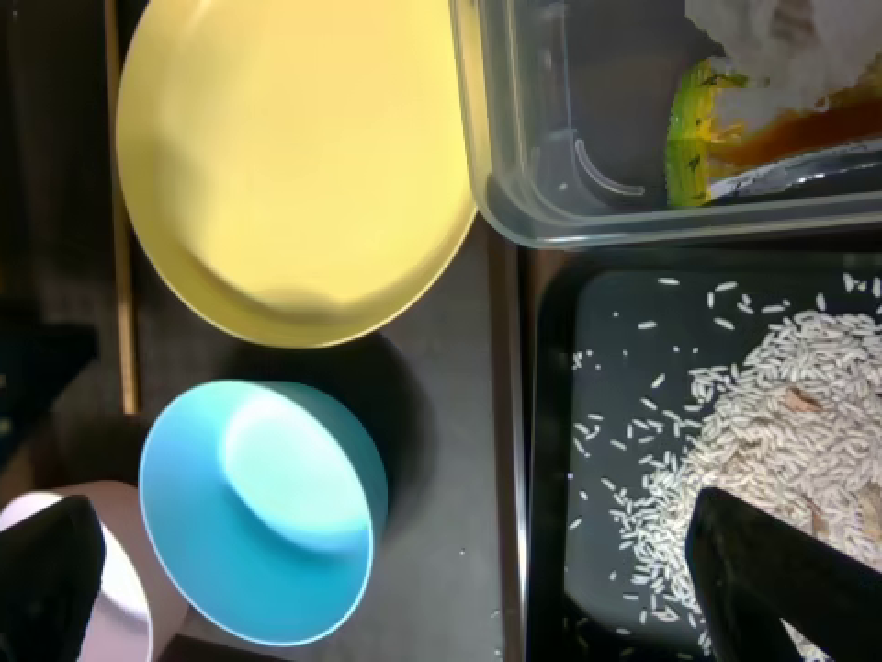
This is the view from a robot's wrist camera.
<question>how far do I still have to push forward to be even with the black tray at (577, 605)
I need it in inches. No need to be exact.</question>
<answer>It's 4 inches.</answer>
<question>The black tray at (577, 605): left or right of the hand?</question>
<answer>Right!</answer>
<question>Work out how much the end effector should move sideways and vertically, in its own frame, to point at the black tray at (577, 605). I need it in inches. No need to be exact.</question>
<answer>The alignment correction needed for the black tray at (577, 605) in the gripper frame is 3 inches to the right and 6 inches down.</answer>
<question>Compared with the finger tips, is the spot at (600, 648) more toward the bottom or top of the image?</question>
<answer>The spot at (600, 648) is nearer the bottom of the image than the finger tips.</answer>
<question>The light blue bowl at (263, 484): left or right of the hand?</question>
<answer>Left, judging by the image.</answer>
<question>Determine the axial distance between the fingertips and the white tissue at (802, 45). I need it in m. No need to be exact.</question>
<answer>0.11 metres more.</answer>
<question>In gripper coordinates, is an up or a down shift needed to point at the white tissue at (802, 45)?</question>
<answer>In the gripper's frame, pointing straight at the white tissue at (802, 45) requires the gripper to move up.</answer>
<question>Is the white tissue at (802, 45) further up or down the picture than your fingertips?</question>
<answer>In the picture, the white tissue at (802, 45) appears further up.</answer>
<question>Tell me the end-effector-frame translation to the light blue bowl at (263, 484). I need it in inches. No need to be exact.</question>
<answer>The TCP reaches the light blue bowl at (263, 484) after a tool-frame translation of 2 inches to the left, 5 inches down and 7 inches forward.</answer>
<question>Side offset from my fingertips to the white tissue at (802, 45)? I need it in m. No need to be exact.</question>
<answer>For the white tissue at (802, 45): 0.11 metres to the right.</answer>
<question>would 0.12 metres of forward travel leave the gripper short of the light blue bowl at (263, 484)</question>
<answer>Yes</answer>
